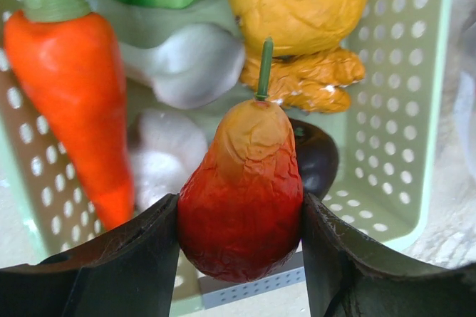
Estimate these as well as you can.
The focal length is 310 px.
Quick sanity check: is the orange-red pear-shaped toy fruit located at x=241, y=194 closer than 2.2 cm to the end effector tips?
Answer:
no
